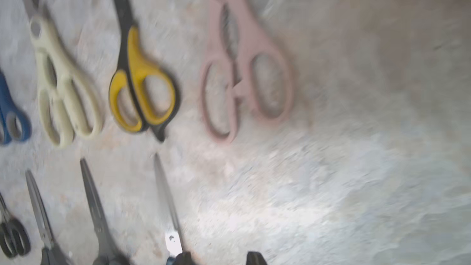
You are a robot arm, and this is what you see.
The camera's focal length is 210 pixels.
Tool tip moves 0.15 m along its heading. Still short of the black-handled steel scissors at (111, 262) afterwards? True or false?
false
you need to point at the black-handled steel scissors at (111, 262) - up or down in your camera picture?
down
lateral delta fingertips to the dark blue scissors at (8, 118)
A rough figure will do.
left by 0.27 m
